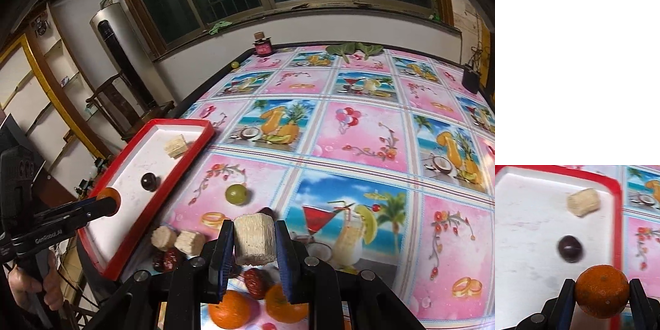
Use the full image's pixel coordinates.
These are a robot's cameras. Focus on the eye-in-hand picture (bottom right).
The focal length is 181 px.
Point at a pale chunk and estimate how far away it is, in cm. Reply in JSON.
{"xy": [584, 202], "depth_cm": 23.3}
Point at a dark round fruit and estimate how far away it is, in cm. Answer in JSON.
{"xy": [569, 248], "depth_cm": 19.0}
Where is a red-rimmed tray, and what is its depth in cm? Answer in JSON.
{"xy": [615, 227], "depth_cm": 23.7}
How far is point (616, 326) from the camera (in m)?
0.150
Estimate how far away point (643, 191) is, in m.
0.327
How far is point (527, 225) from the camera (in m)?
0.219
